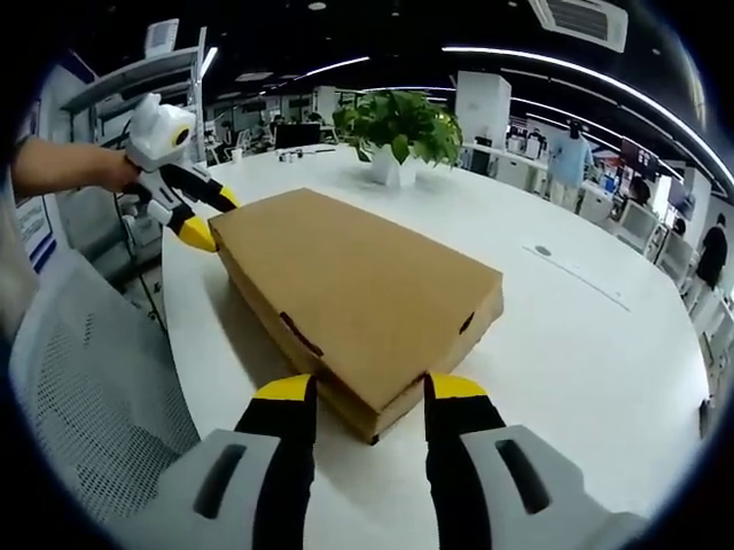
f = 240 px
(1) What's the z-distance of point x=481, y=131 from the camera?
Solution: About 172.3 inches.
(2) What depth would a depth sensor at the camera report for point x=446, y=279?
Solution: About 6.3 inches.
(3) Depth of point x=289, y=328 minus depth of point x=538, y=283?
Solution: About -7.7 inches.
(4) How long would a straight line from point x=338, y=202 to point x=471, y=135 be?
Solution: About 228.0 inches.
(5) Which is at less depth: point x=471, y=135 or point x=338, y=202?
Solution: Point x=338, y=202.
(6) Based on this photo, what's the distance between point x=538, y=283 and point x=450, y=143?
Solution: About 17.3 inches.
